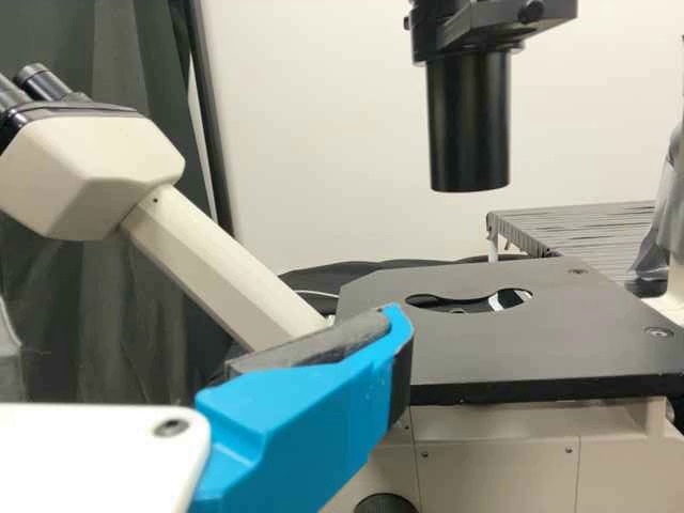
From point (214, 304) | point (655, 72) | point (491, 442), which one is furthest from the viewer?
point (655, 72)

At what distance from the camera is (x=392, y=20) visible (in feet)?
3.18

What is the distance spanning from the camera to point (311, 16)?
988 millimetres

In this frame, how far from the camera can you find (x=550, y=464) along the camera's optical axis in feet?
0.87

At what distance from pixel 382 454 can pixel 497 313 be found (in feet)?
0.36

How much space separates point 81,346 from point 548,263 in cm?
84.7

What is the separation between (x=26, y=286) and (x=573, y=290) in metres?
0.87

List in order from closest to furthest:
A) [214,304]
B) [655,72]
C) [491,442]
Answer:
[491,442] < [214,304] < [655,72]

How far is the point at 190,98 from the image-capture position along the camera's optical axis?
1044 millimetres

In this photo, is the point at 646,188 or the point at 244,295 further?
the point at 646,188

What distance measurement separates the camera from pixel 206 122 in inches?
41.10

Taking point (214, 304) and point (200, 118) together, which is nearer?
point (214, 304)

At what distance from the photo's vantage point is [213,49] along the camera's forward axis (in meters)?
1.03

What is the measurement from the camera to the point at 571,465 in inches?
10.38

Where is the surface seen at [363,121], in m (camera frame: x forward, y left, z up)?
(1.022, -0.048, 0.297)

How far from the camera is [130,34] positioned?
90.1cm

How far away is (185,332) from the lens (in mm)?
1097

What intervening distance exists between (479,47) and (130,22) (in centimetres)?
88.4

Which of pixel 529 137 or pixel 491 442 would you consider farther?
pixel 529 137

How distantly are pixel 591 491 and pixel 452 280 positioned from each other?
0.512 ft

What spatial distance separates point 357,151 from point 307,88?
173 mm

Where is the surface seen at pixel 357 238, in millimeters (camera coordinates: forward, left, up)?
(1088, -36, 43)

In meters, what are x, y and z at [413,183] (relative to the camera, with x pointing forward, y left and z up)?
(1.040, -0.158, 0.165)
